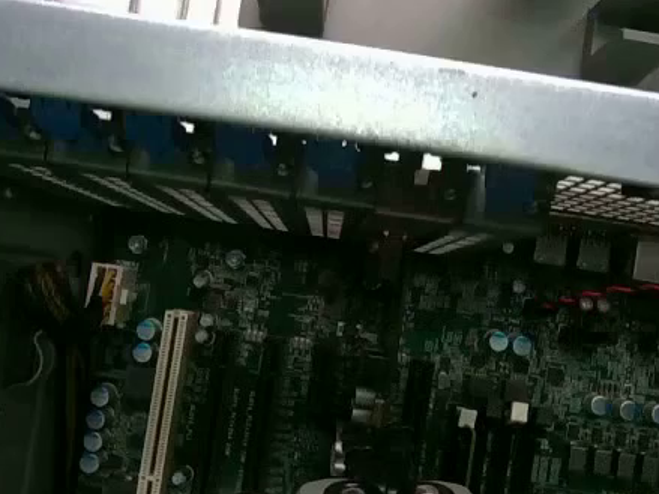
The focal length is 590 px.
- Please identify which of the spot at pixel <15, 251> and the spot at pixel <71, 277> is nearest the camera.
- The spot at pixel <15, 251>.
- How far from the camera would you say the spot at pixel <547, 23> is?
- About 27.8cm.
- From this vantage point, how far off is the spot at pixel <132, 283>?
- About 25.2cm.
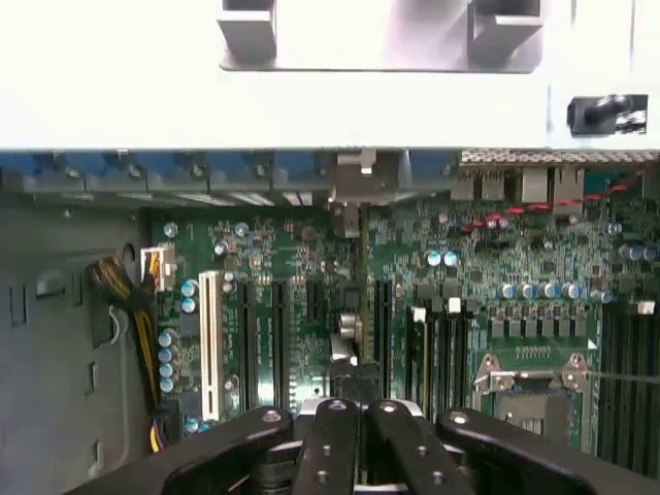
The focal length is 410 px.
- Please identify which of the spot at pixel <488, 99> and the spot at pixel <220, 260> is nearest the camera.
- The spot at pixel <488, 99>.
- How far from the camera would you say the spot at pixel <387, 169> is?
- About 13.4cm.
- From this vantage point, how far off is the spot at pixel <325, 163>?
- About 13.3cm.
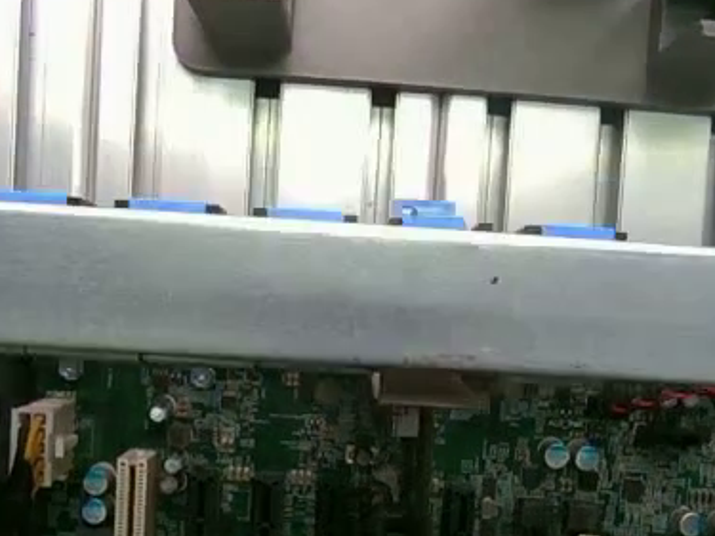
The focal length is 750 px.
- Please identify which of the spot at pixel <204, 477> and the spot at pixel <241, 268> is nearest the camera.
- The spot at pixel <241, 268>.
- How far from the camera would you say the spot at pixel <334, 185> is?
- About 26.2cm.
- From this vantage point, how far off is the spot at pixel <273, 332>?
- About 9.0cm.
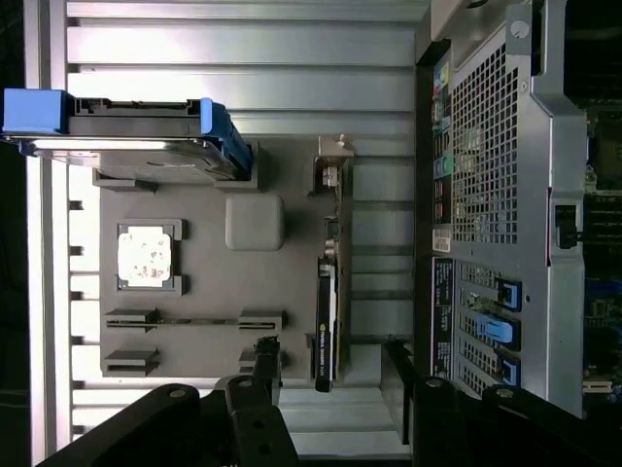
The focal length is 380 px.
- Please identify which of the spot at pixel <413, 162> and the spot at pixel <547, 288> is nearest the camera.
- The spot at pixel <547, 288>.
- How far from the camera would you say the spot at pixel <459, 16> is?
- About 24.9cm.
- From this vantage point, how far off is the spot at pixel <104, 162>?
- About 21.9cm.
